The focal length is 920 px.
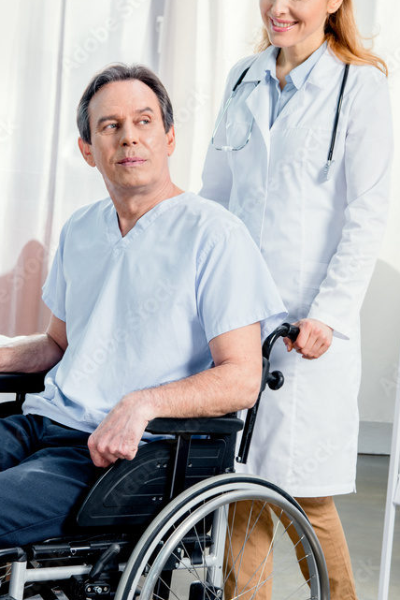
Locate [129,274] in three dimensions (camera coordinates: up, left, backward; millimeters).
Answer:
(47, 132, -1733)

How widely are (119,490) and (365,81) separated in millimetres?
1004

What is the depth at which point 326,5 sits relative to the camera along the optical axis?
192cm

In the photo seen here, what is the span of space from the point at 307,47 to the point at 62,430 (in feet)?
3.08

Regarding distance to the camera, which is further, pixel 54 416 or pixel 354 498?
pixel 354 498

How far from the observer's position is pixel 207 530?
1.65m

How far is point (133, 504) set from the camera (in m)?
1.50

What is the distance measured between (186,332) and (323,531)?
0.61m

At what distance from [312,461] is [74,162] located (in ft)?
9.25

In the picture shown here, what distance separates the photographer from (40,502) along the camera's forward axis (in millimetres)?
1458

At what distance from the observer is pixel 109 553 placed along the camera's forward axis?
1461mm

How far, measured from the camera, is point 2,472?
1.50 metres

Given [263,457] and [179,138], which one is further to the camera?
[179,138]

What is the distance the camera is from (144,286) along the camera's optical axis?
1.71 m

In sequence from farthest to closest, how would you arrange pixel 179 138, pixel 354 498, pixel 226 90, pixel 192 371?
pixel 179 138 > pixel 354 498 > pixel 226 90 > pixel 192 371

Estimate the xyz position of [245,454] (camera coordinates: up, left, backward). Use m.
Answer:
(-0.30, -0.09, -1.78)

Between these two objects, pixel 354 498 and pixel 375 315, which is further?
pixel 375 315

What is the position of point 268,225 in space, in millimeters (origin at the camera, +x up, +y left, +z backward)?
(156, -144, -1945)

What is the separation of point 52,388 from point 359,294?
657mm

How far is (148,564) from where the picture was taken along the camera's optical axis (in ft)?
4.90

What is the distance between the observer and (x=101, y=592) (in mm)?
1471

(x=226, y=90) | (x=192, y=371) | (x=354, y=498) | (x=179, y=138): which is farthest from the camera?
(x=179, y=138)

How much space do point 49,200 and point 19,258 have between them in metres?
0.31
